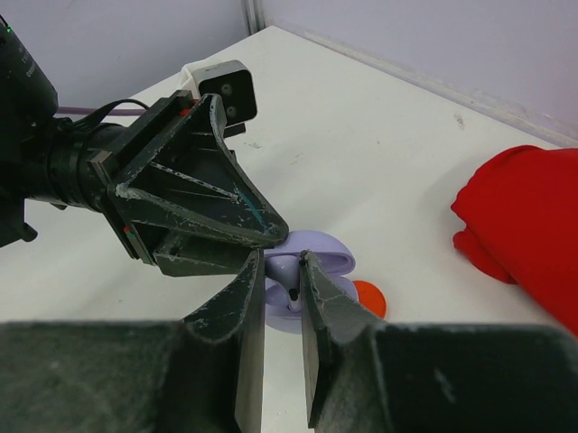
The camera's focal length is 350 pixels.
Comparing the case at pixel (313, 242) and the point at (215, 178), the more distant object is the point at (215, 178).
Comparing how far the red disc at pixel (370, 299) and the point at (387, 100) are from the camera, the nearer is the red disc at pixel (370, 299).
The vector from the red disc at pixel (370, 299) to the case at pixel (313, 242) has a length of 194 millimetres.
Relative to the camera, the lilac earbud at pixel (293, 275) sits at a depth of 147 millimetres.
